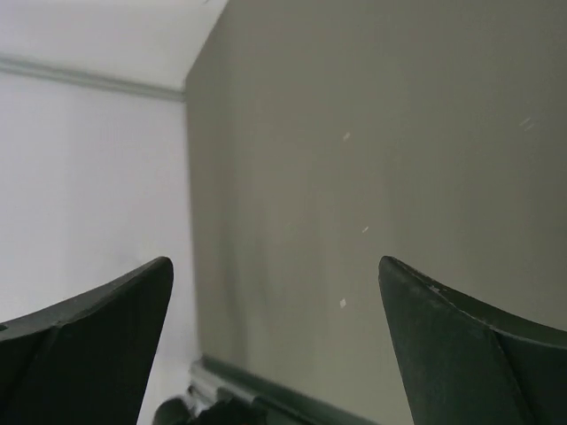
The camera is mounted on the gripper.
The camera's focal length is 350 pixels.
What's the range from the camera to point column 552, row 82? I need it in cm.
21.8cm.
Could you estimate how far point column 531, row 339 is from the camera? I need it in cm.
Looks like 6.6cm.
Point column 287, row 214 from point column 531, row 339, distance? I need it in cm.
The distance is about 42.2cm.
